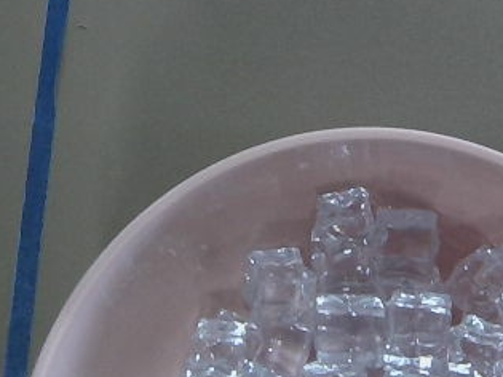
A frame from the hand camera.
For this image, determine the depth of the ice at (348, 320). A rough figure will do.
Roughly 10 inches.
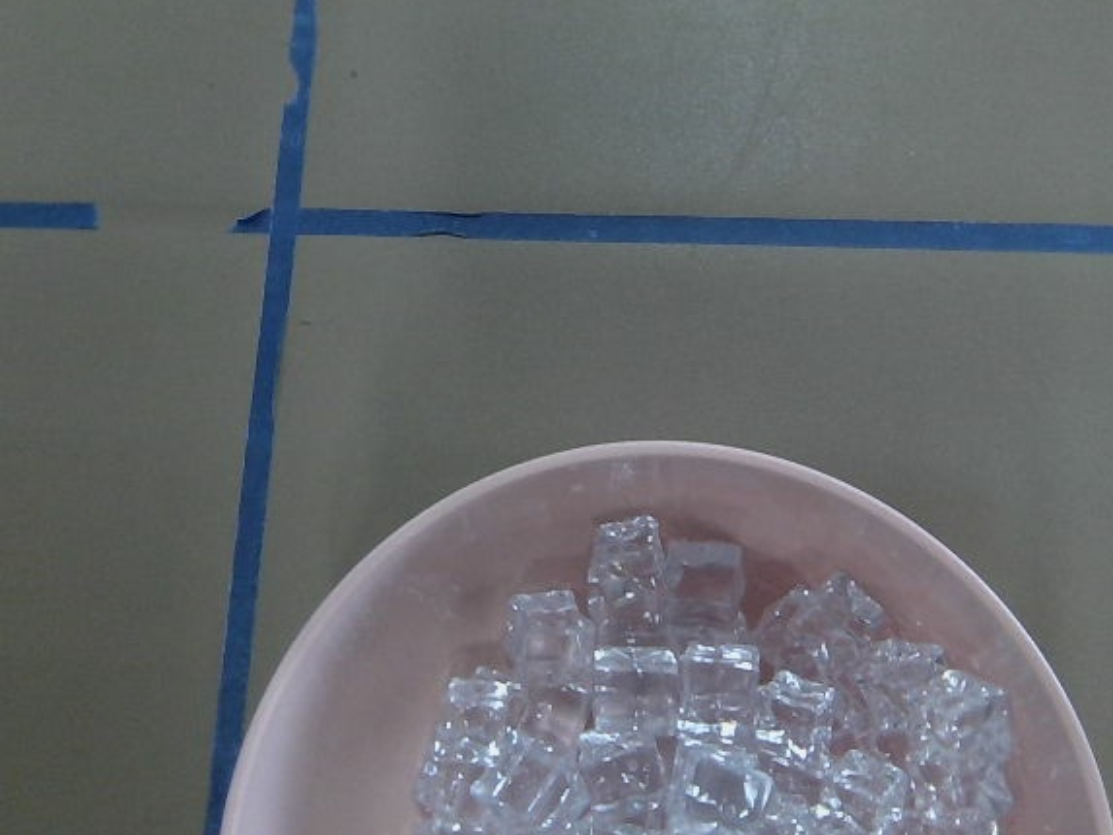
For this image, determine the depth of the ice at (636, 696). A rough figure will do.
Roughly 10 inches.
